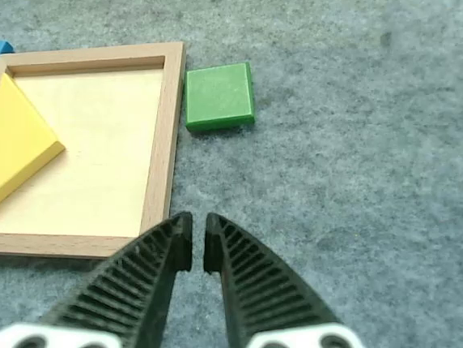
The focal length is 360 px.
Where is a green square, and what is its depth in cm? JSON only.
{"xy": [218, 92], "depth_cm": 18.8}
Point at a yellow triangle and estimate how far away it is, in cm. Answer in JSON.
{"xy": [17, 144], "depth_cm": 19.4}
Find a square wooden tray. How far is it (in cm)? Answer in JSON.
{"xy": [109, 100], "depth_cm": 20.8}
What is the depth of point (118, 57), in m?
0.211
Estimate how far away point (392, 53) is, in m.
0.191
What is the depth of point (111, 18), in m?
0.238
